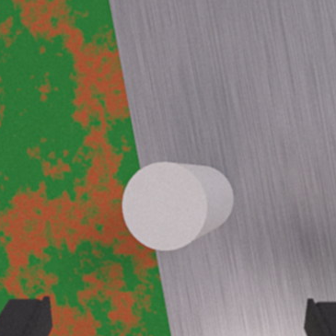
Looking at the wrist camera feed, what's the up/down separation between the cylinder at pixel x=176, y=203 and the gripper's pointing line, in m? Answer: 0.004 m up.
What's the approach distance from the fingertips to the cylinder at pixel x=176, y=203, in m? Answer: 0.072 m.
